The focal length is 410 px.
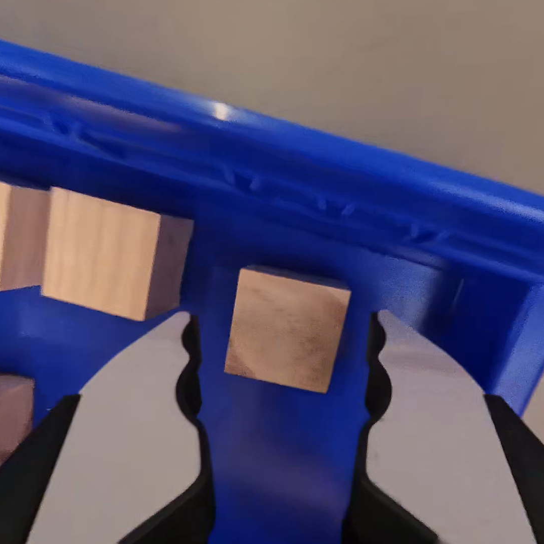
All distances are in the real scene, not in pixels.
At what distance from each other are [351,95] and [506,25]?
0.196 ft

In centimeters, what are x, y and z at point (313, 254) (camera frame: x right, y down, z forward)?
(1.8, -0.5, 17.7)

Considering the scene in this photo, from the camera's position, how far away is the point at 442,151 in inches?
6.72

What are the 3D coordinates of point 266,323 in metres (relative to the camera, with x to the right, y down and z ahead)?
(-0.002, 0.019, 0.141)

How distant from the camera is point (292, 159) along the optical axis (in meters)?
0.08

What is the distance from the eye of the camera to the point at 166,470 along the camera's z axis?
0.224ft

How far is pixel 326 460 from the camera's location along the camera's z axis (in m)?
0.18

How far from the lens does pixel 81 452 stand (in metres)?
0.07

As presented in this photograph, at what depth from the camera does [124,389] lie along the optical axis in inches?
3.54

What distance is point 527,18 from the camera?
0.16 m

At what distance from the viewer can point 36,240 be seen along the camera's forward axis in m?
0.17

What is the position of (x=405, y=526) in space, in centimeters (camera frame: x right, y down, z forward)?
(2.2, 4.1, 5.8)

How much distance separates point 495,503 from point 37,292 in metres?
0.20

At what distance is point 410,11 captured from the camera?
170mm
